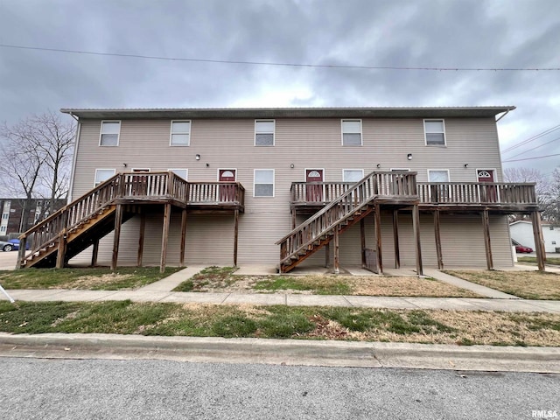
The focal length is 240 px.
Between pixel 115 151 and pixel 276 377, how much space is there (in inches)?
551

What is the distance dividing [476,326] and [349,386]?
277cm

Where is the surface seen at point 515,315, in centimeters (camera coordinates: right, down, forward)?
(434, 194, 437)

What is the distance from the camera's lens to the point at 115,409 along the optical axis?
207 centimetres

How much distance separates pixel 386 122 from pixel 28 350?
47.3 feet

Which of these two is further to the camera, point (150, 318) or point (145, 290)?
point (145, 290)

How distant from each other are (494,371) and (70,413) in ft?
14.2

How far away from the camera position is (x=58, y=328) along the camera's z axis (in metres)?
3.61

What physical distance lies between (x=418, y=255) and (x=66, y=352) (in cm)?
948

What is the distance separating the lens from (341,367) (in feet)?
9.33

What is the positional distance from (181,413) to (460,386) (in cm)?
274

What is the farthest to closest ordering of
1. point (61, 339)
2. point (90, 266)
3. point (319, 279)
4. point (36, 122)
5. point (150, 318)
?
point (36, 122)
point (90, 266)
point (319, 279)
point (150, 318)
point (61, 339)

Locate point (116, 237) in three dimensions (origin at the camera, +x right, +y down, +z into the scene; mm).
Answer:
(-6212, 1049, 9039)

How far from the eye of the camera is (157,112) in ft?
40.1

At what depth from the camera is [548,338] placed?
3400 millimetres

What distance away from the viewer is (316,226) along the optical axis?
9.09m

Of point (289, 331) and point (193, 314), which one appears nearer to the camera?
point (289, 331)

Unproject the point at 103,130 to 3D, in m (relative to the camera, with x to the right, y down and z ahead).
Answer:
(-9.41, -4.23, 12.67)

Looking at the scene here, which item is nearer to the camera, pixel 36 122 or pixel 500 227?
pixel 500 227

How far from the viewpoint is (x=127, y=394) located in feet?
7.49

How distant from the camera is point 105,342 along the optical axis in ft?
10.7

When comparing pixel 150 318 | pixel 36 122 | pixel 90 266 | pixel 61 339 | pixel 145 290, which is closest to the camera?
pixel 61 339

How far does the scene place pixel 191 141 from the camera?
1254 centimetres
